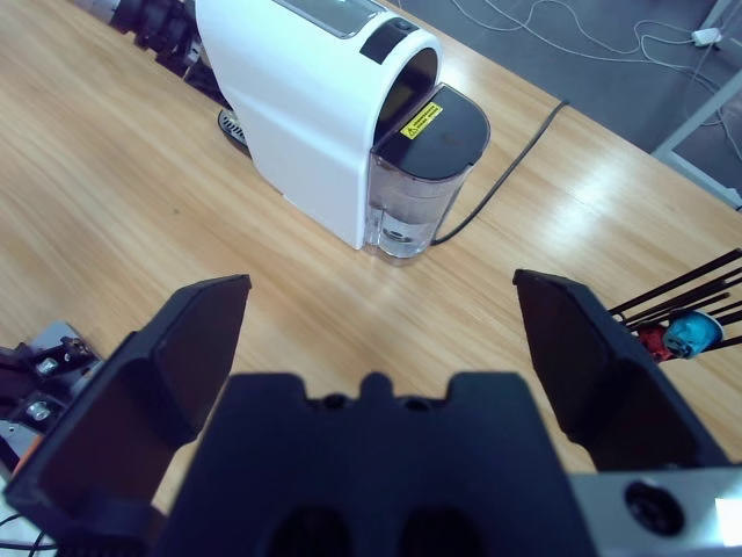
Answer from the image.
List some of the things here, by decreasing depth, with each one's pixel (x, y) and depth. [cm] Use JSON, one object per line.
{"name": "white power strip", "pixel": [702, 37], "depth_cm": 187.6}
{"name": "white coffee machine", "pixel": [337, 105], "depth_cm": 25.9}

